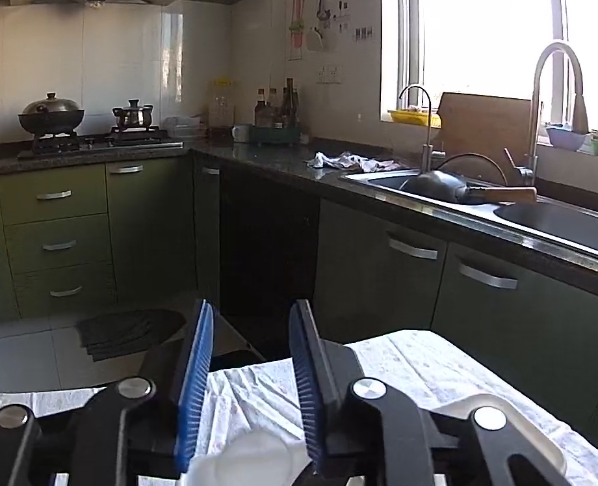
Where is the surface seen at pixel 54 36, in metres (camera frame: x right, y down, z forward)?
(-1.228, -1.052, 1.568)

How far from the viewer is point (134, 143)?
5.498 feet

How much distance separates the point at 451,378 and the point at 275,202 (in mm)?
883

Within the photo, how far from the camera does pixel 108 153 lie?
1.482 meters

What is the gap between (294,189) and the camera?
3.687 feet

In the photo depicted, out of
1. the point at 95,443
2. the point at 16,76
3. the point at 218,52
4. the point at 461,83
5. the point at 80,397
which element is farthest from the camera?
the point at 218,52

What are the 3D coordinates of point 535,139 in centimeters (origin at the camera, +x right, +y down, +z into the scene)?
(64.8, -26.1, 91.9)

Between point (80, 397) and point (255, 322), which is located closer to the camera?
point (80, 397)

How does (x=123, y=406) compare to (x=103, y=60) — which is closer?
(x=123, y=406)

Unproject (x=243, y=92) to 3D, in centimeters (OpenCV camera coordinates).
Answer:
(-30.3, -84.8, 213.8)

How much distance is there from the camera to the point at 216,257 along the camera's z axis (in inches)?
65.38

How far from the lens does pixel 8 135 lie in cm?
158.0

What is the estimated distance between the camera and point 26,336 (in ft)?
4.807

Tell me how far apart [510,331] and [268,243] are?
0.833m

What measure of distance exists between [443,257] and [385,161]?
686 millimetres

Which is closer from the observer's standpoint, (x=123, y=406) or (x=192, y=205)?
(x=123, y=406)

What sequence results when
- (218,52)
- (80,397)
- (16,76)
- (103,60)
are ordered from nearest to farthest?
(80,397) → (16,76) → (103,60) → (218,52)

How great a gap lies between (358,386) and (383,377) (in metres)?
0.363

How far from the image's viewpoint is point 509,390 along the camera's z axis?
15.17 inches

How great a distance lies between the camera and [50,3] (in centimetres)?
148.7

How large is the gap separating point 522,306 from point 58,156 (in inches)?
63.73

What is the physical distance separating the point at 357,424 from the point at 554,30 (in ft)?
4.581

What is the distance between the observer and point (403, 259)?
0.841m
